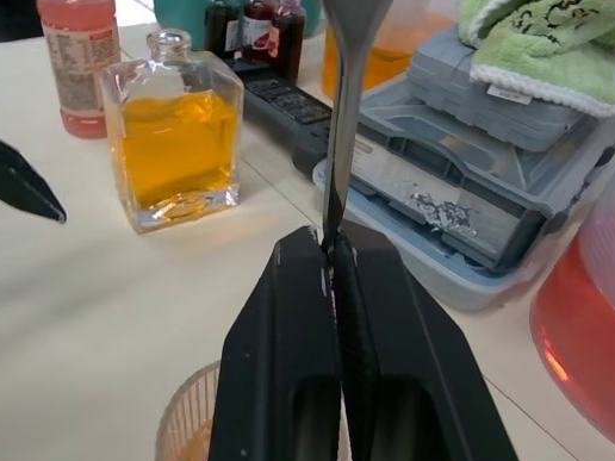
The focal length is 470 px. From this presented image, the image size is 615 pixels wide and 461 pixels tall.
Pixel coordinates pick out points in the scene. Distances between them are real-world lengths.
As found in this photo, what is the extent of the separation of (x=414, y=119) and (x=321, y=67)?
241mm

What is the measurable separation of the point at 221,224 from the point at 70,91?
183 millimetres

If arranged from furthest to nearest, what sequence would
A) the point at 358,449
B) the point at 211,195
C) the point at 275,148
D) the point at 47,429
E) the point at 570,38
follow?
the point at 275,148
the point at 211,195
the point at 570,38
the point at 47,429
the point at 358,449

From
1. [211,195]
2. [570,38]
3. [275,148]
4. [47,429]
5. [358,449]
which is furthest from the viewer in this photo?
[275,148]

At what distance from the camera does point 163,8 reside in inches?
23.17

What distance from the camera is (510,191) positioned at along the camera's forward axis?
0.297 metres

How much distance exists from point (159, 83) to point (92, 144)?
15.9 centimetres

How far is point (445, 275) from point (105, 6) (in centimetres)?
34.0

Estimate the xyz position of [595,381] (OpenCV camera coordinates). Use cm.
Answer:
(16.4, 8.6, 27.9)

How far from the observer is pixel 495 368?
31.5 cm

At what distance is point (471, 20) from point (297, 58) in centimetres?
24.2

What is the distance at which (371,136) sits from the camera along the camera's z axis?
34.7cm

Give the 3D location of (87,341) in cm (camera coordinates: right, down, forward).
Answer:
(-13.5, 6.8, 28.0)

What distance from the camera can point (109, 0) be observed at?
1.197 ft

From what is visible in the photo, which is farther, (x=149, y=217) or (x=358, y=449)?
(x=149, y=217)

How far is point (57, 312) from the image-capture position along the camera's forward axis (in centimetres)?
29.0

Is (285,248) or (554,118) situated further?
(554,118)

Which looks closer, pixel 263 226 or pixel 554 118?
pixel 554 118

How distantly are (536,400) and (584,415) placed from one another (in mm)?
26

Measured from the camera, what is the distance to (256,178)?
425 millimetres

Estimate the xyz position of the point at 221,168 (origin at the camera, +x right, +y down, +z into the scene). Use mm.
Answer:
(-67, -48, 356)

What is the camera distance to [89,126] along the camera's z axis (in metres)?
0.417

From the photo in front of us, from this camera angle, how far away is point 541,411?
0.298 m
